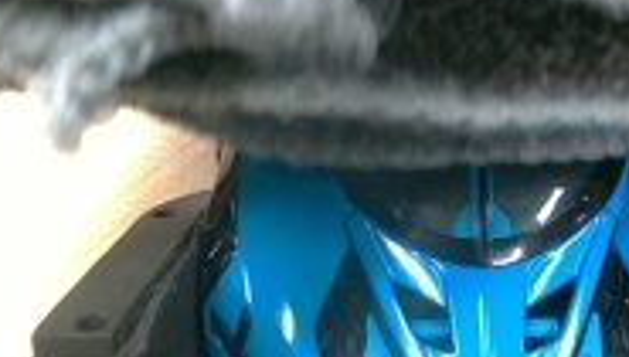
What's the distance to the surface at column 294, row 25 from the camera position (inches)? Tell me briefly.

The distance from the camera to the surface at column 294, row 25 is 2.1 inches.

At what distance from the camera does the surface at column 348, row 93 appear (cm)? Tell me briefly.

The surface at column 348, row 93 is at a depth of 6.0 centimetres.

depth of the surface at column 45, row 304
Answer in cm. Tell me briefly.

The estimated depth of the surface at column 45, row 304 from the camera is 11.4 centimetres.

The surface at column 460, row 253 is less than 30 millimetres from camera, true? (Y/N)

N

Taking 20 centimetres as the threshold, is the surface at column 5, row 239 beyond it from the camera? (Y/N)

N

